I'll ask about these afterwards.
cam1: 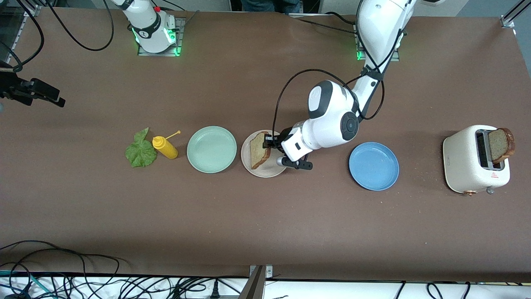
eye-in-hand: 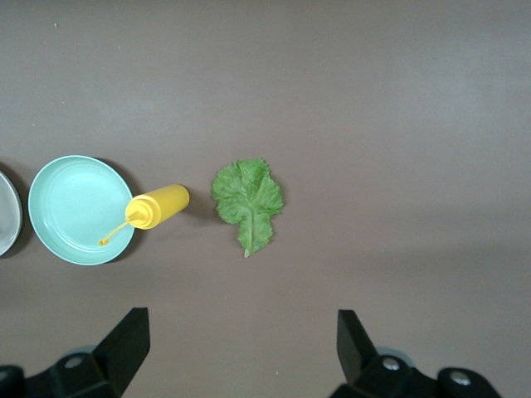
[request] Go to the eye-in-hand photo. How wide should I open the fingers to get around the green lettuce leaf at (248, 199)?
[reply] Probably around 111 millimetres.
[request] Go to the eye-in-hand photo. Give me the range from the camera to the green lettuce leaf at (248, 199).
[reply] Estimated at 546 millimetres.
